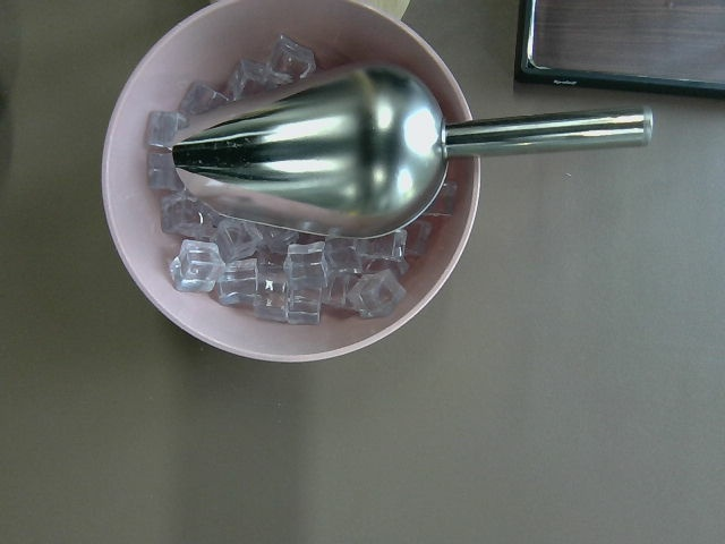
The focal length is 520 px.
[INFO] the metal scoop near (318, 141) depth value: 26.6 cm
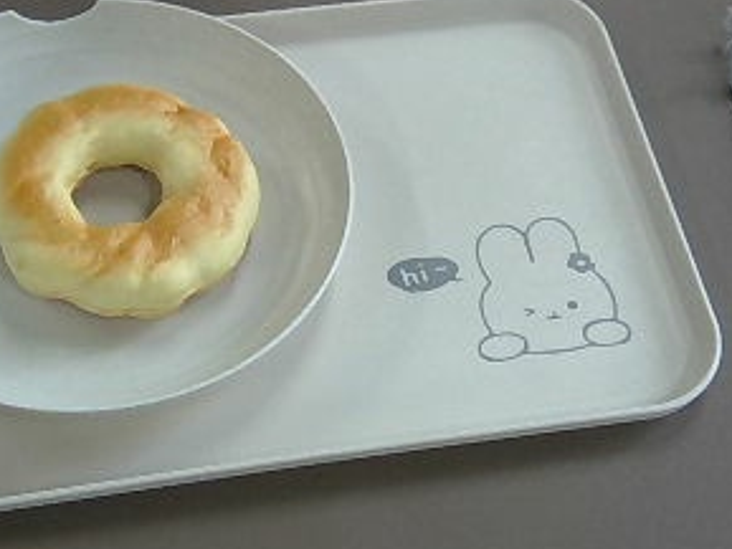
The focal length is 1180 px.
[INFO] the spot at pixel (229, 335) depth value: 44.5 cm
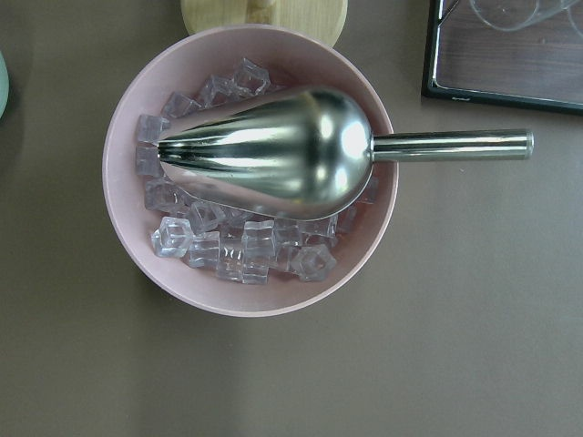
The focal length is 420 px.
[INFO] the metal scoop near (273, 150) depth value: 27.5 cm
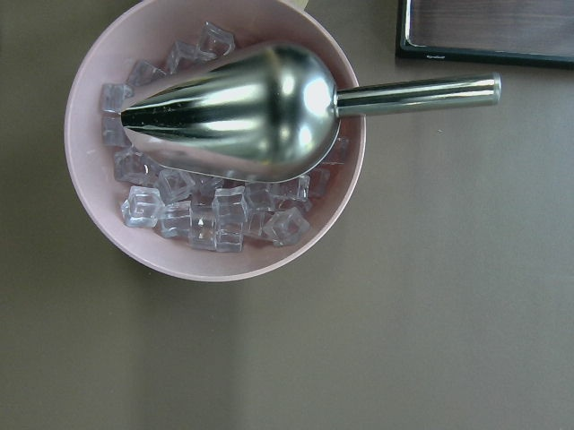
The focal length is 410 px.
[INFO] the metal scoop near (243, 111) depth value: 26.3 cm
